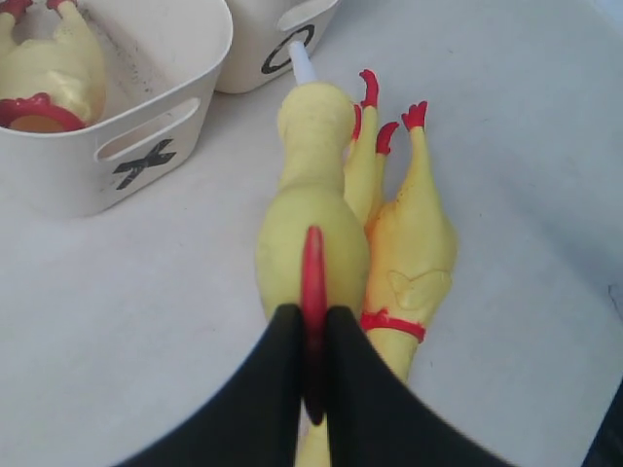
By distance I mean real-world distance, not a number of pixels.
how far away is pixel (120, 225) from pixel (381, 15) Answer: 41.7 centimeters.
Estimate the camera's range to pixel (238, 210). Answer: 43.6 centimeters.
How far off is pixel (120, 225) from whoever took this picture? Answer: 39.6 centimeters.
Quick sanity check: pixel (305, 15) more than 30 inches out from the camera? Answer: Nope.
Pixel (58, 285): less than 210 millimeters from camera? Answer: Nope.
